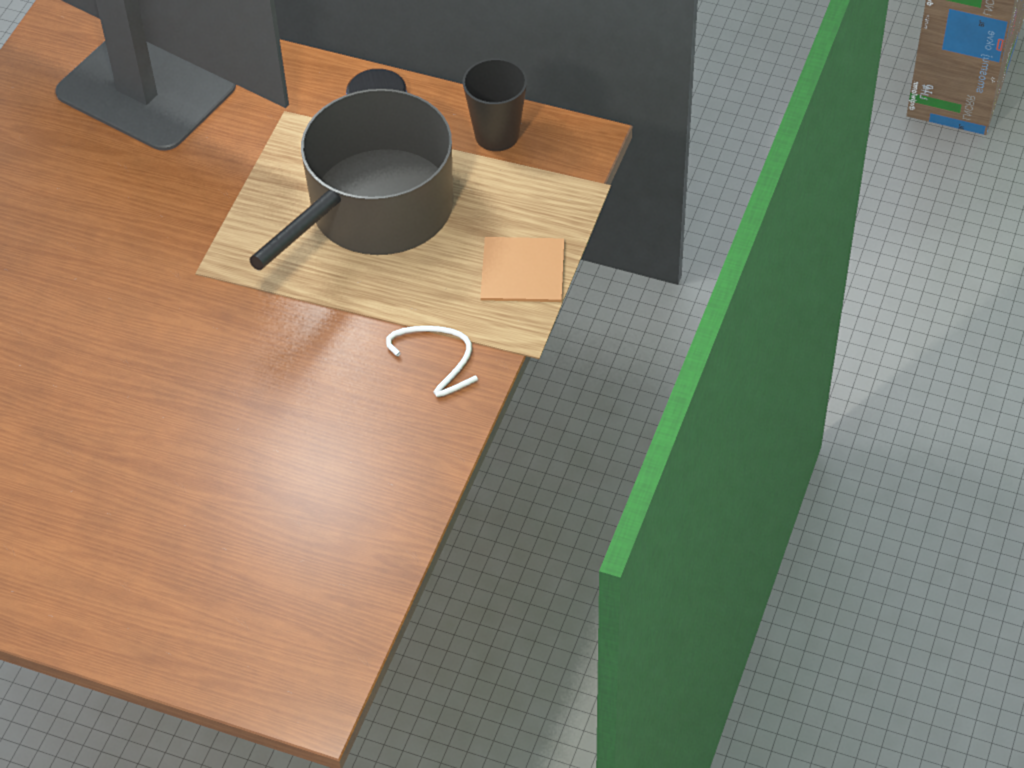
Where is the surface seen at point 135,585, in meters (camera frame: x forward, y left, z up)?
(2.618, 0.450, -0.241)

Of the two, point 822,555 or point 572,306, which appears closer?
point 822,555

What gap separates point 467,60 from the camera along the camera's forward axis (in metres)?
3.467

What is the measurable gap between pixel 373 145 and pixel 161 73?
1.139 ft

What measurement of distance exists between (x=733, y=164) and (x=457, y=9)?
0.709m

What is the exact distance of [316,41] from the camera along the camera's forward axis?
11.677ft

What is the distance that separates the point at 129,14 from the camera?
296.6 centimetres

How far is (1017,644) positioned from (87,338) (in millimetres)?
1442

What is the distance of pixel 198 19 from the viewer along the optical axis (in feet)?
9.570

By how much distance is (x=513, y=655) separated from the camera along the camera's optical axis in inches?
128.92

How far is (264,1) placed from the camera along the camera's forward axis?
110.22 inches

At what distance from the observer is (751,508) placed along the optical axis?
2.779 m

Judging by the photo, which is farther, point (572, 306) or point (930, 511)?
point (572, 306)

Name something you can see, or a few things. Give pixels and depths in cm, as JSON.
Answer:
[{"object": "tile", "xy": [522, 269], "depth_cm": 289.6}]

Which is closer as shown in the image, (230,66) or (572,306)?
(230,66)

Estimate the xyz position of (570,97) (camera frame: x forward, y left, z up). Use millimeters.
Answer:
(3449, -92, 451)

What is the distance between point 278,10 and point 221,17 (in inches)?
26.12

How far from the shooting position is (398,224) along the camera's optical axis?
9.450 feet
